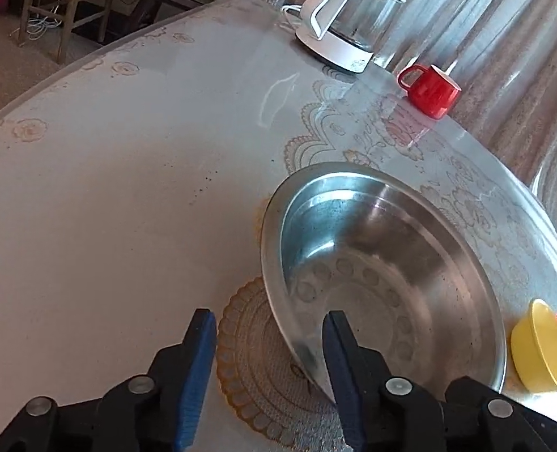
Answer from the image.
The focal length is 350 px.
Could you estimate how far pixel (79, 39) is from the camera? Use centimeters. 161 cm
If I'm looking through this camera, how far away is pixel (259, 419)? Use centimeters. 15 cm
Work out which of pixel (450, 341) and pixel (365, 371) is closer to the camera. pixel (365, 371)
